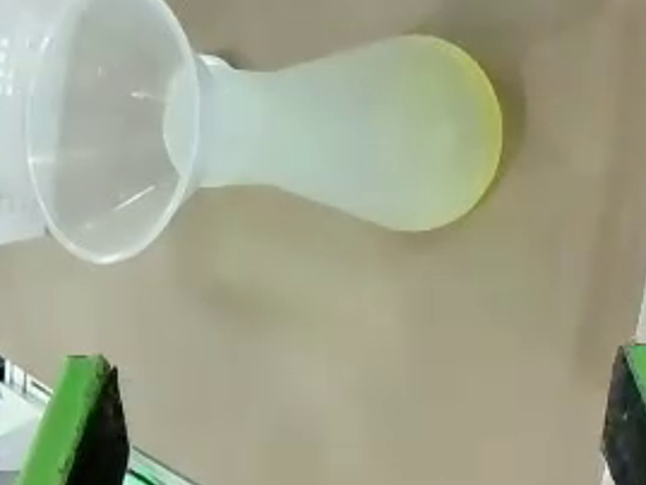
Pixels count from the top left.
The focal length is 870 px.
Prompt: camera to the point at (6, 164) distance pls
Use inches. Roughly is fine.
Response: 26 inches.

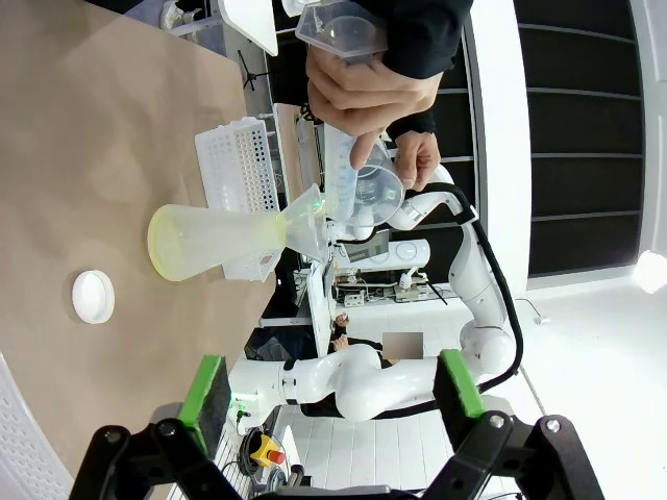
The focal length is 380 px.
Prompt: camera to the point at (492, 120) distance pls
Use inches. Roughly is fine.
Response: 154 inches.

